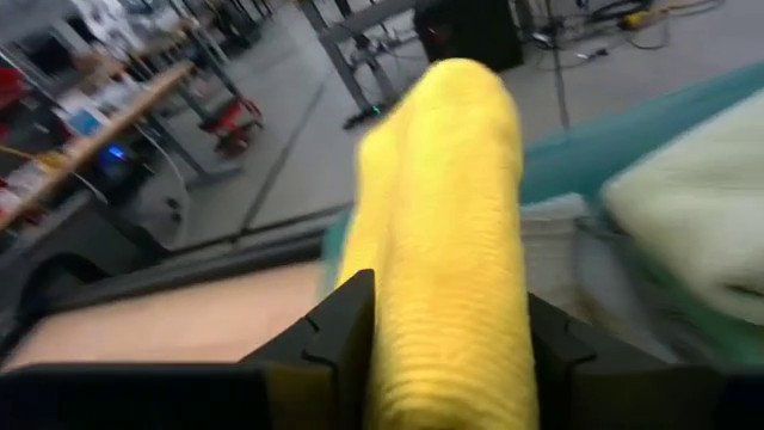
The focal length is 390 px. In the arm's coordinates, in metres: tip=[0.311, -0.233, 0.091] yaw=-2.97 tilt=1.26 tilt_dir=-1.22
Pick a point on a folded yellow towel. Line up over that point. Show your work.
Folded yellow towel: pixel (448, 227)
Where the gripper would land: (421, 283)
Gap right in the image ≈ 0.017 m
Gap up in the image ≈ -0.009 m (measured in the arm's xy plane; from this camera angle, the point appears above the landing spot)
Image right, in the arm's axes = (cos(yaw), sin(yaw)) = (cos(-2.97), sin(-2.97)) = (-0.985, -0.171)
Image up, in the arm's axes = (-sin(yaw), cos(yaw)) = (0.171, -0.985)
Move = gap right × image right + gap up × image up = 0.017 × (-0.985, -0.171) + (-0.009) × (0.171, -0.985) = (-0.018, 0.006) m
New position = tip + move = (0.311, -0.233) + (-0.018, 0.006) = (0.293, -0.227) m
Length of the move = √((-0.018)² + 0.006²) = 0.019 m
Lined up to begin with (within 0.02 m)? 0.019 < 0.02, so yes
